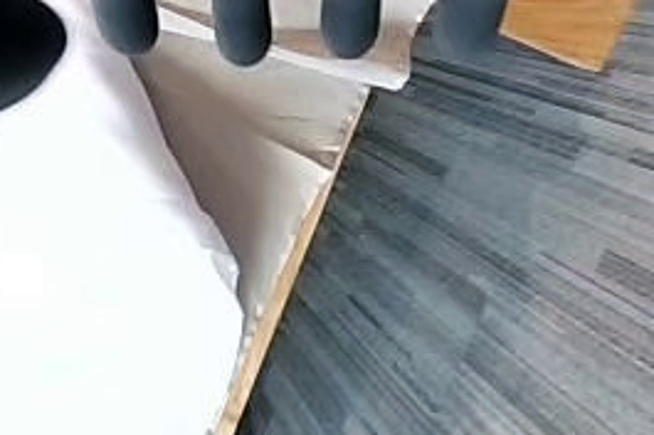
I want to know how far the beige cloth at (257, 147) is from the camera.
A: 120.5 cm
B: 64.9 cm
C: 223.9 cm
B: 64.9 cm
